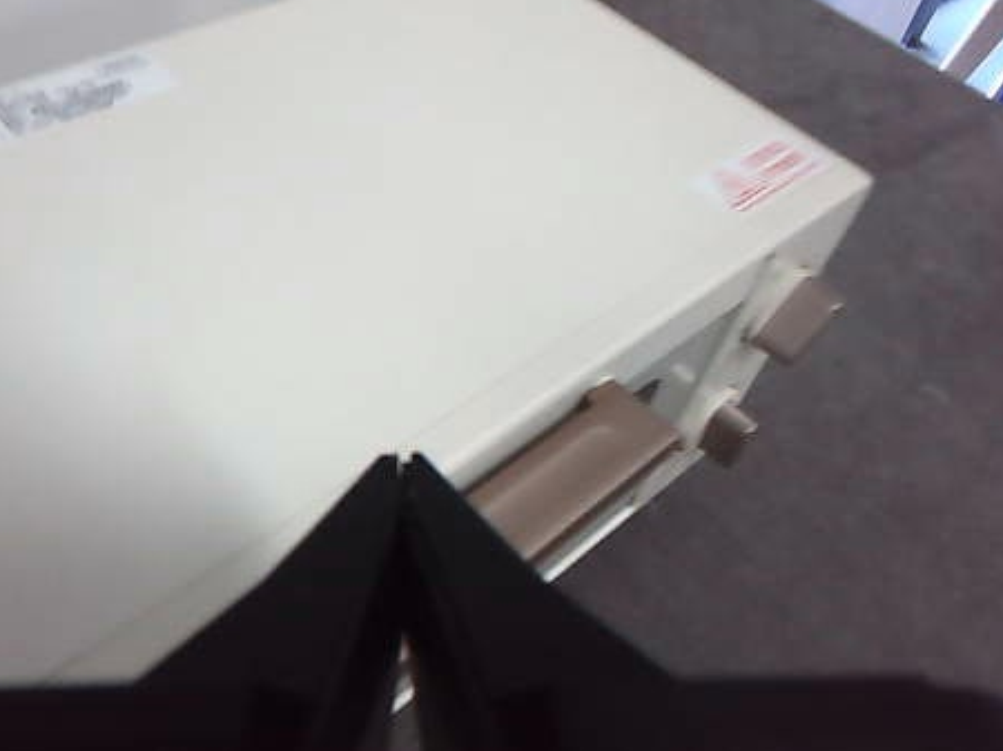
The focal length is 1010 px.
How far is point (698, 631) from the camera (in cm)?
45.8
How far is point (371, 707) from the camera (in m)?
0.101
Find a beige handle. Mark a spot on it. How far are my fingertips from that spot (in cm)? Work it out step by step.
Where the fingertips would meet: at (408, 527), depth: about 12.3 cm
Beige handle: at (544, 493), depth: about 27.3 cm
Ahead = object depth - fingertip depth = 27.3 - 12.3 = 15.0 cm
Right of the fingertips: about 3.8 cm
Down from the fingertips: about 2.7 cm
Straight-line distance = sqrt(ahead^2 + right^2 + down^2) = sqrt(15.0^2 + 3.8^2 + 2.7^2) = 15.7 cm
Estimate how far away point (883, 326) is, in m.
0.615
